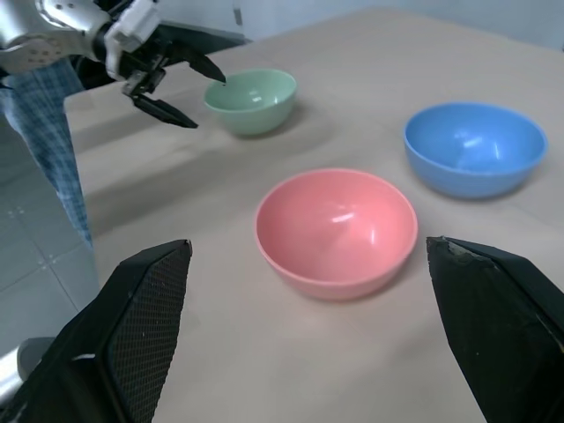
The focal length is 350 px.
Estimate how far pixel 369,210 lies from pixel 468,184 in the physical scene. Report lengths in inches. around 3.6 in
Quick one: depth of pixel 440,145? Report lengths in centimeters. around 38.6 cm
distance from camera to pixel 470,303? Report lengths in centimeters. around 7.7 cm
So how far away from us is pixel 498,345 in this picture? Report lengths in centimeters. around 6.8 cm
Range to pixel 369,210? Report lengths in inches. around 12.9 in
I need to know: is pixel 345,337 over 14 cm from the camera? yes
